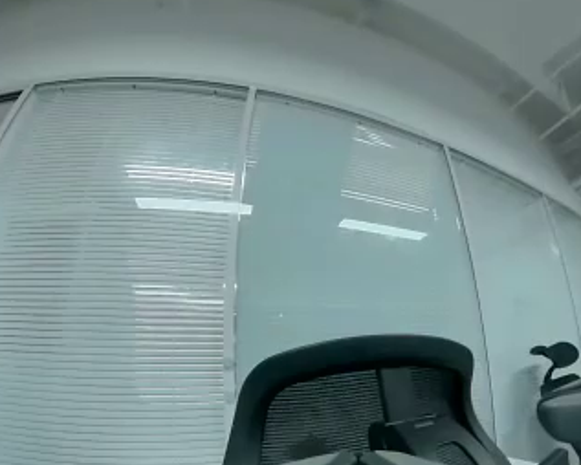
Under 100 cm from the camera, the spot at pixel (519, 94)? No.
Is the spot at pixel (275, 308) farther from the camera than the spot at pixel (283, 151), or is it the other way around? For the spot at pixel (275, 308) versus the spot at pixel (283, 151), the deeper object is the spot at pixel (283, 151).
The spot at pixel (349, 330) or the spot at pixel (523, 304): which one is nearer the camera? In the depth comparison of the spot at pixel (349, 330) and the spot at pixel (523, 304), the closer one is the spot at pixel (349, 330).
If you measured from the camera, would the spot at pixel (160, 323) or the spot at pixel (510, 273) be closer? Of the spot at pixel (160, 323) and the spot at pixel (510, 273), the one in front from the camera's view is the spot at pixel (160, 323).
